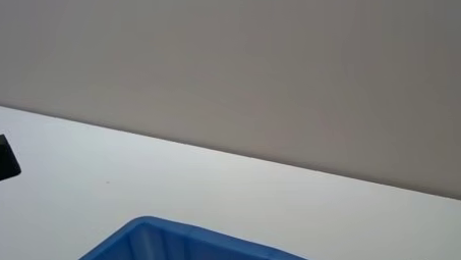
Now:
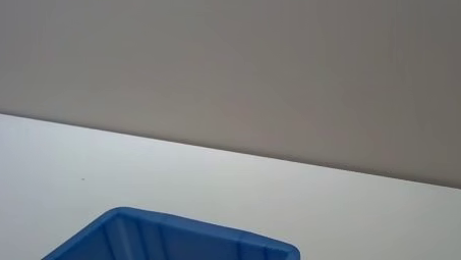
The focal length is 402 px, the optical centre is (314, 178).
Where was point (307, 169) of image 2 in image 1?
[332, 181]
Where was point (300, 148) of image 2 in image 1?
[325, 159]
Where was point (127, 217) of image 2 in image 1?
[152, 227]
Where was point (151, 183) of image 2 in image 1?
[174, 190]
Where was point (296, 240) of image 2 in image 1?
[321, 255]
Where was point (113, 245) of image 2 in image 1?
[136, 256]
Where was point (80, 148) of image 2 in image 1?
[105, 152]
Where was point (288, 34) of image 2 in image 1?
[318, 43]
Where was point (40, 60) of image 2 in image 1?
[69, 64]
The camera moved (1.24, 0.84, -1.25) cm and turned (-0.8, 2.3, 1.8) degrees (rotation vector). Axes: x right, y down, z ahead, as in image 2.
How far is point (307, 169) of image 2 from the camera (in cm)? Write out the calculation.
Match in image 1: (332, 181)
Lens distortion: small
Corrected for the turn = (332, 181) rotated by (0.8, -2.3, -1.8) degrees = (316, 175)
Shift in x = 316 - 307 = 9 px, too small to triangulate
Depth: about 56.0 cm
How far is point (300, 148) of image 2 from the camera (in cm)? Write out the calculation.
Match in image 1: (325, 159)
Lens distortion: small
Corrected for the turn = (325, 159) rotated by (0.8, -2.3, -1.8) degrees = (308, 153)
Shift in x = 308 - 300 = 8 px, too small to triangulate
Depth: about 57.9 cm
